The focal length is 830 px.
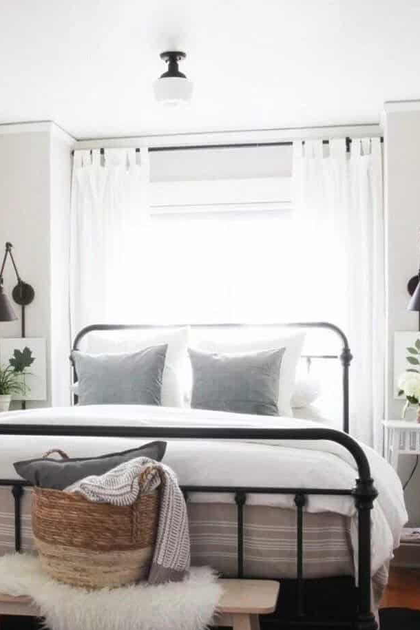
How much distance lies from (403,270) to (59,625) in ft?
9.45

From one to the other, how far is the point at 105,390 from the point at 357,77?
188 cm

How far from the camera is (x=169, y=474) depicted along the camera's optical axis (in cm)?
225

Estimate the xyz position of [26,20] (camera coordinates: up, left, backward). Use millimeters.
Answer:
(1110, 694, -3155)

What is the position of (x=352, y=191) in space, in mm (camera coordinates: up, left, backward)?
(690, -797, -4708)

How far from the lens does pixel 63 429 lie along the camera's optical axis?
2463 mm

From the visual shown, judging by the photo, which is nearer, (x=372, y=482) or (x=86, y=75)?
(x=372, y=482)

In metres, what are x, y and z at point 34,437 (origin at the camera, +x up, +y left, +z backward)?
(-0.41, 0.59, -2.72)

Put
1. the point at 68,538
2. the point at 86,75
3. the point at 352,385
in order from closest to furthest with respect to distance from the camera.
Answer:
the point at 68,538, the point at 86,75, the point at 352,385

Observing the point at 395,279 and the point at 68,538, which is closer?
the point at 68,538

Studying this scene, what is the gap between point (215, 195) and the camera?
4956 millimetres

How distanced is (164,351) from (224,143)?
155cm

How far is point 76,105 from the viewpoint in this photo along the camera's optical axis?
4334 millimetres

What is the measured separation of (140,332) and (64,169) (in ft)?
3.96

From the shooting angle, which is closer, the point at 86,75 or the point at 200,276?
the point at 86,75

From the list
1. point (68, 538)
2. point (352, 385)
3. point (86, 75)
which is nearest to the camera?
point (68, 538)

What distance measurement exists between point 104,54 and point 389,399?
2220 millimetres

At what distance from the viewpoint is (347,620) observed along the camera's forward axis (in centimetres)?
238

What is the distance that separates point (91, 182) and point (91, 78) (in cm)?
113

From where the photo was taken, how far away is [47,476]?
2.30m

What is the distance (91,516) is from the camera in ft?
6.86

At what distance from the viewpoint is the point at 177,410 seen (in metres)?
3.22

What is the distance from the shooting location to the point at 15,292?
467 cm
